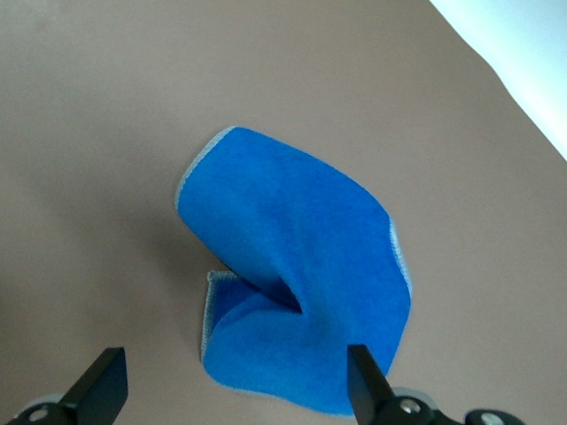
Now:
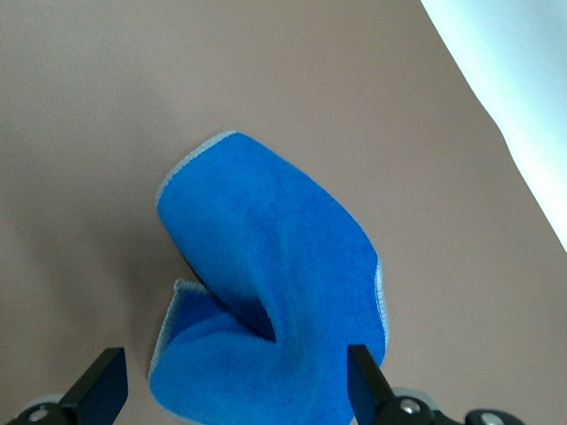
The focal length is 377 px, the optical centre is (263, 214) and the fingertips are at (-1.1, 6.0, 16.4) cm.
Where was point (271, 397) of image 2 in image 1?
[309, 360]
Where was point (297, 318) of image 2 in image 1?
[319, 288]
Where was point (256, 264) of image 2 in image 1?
[273, 249]
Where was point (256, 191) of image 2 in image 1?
[262, 181]
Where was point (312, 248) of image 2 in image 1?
[324, 221]
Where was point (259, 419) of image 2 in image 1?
[302, 380]
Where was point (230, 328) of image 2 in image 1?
[263, 306]
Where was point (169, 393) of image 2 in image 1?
[221, 371]
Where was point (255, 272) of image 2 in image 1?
[273, 256]
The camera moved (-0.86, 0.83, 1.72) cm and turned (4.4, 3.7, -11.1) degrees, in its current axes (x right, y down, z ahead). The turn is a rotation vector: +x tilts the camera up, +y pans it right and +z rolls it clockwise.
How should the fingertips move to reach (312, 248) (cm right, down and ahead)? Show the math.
Same point in image 1: (324, 221)
Lens distortion: small
Without the rotation = (324, 221) rotated by (-4.4, -3.7, 11.1) degrees = (294, 259)
Disparity in x = 294 - 312 = -18 px
Pixels from centre = 294 - 263 = 31 px
Depth = (focal length * move right - pixels from centre * move ahead) / disparity = (377 * (-0.86) - 31 * 1.72) / (-18) = (-324.22 - 53.32) / (-18) = -377.54 / (-18) = 21.0 cm
Right of the camera = (x - centre x) * depth / focal length = (312 - 263) * 21.0 / 377 = 2.7 cm
Down from the camera = (y - centre y) * depth / focal length = (248 - 214) * 21.0 / 377 = 1.9 cm
From the fingertips = (right, down, depth) - fingertips = (2.7, 1.9, 21.0) - (-1.1, 6.0, 16.4) = (3.8, -4.1, 4.6) cm
Between the fingers? no
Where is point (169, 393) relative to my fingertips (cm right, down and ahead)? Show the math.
Same point in image 1: (221, 371)
Lens distortion: small
Without the rotation = (221, 371) rotated by (-4.4, -3.7, 11.1) degrees = (160, 394)
Disparity in x = 160 - 169 = -9 px, too small to triangulate
Depth by eye ≈ 19.9 cm
Right of the camera ≈ -5.0 cm
Down from the camera ≈ 9.6 cm
From the fingertips = (right, down, depth) - fingertips = (-5.0, 9.6, 19.9) - (-1.1, 6.0, 16.4) = (-3.9, 3.6, 3.5) cm
Between the fingers? no
